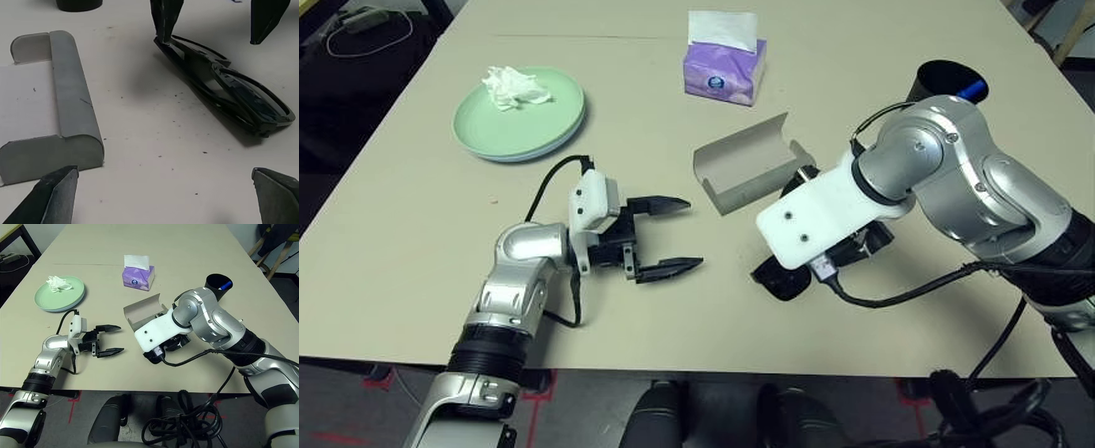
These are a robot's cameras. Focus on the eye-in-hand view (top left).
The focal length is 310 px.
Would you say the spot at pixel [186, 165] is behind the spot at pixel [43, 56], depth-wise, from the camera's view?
no
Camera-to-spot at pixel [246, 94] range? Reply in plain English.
The depth of the spot at pixel [246, 94] is 19.8cm.
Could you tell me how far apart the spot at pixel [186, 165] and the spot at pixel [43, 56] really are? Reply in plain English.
The distance separating the spot at pixel [186, 165] and the spot at pixel [43, 56] is roughly 17.4cm.
